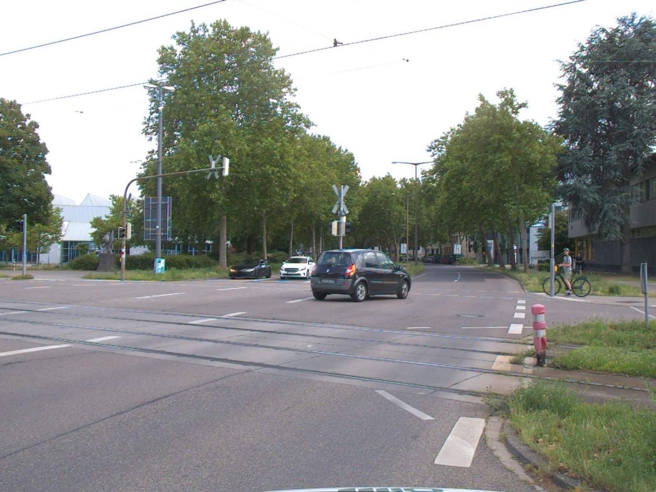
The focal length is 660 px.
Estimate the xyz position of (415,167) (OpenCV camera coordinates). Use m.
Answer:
(9.58, -8.11, 71.70)

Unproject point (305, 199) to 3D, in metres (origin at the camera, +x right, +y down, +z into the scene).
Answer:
(-2.12, -4.17, 62.39)

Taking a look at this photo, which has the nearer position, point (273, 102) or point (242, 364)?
point (242, 364)

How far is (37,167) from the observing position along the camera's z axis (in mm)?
55171

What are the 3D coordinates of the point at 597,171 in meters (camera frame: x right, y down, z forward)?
(19.18, -5.00, 46.28)

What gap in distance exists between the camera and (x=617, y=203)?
1769 inches

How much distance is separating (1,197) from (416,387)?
1977 inches

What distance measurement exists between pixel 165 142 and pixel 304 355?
4184 cm

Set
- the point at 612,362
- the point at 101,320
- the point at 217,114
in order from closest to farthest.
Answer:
the point at 612,362 < the point at 101,320 < the point at 217,114

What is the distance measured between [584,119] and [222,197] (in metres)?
26.0

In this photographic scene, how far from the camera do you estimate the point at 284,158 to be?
47.8m

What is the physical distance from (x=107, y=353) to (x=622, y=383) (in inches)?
283

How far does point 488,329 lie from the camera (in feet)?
44.4

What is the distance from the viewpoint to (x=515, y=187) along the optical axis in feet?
153

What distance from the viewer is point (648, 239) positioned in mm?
51366

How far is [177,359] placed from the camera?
9526mm

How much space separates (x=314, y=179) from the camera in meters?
64.6

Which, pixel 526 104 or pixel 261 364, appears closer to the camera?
pixel 261 364

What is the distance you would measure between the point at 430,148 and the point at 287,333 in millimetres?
61513

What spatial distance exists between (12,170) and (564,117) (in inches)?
1678

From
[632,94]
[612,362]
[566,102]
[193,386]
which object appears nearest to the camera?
[193,386]

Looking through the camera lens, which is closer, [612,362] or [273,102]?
[612,362]

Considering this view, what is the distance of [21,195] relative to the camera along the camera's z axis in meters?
51.3
